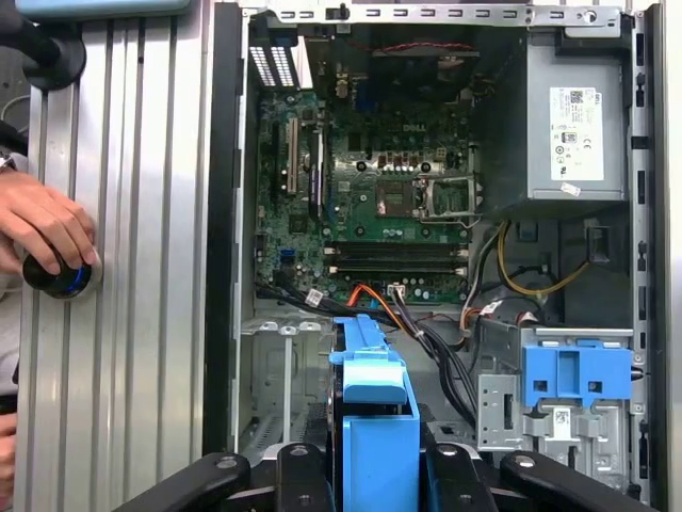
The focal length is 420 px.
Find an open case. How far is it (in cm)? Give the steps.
Position in the image: (225, 213)
Edge pixels: (209, 248), (653, 254)
Size in the image = sqrt((653 - 209)**2 + (254 - 248)**2) = 444 px
Real size ~ 34.9 cm
Distance = focal length * real size / size in the image = 420 * 34.9 / 444 = 33.0 cm
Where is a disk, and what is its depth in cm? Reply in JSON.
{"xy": [373, 428], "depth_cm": 11.8}
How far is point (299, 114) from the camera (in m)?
0.49
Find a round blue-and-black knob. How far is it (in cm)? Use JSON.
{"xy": [63, 277], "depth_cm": 46.4}
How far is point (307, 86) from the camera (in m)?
0.48
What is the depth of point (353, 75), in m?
0.45
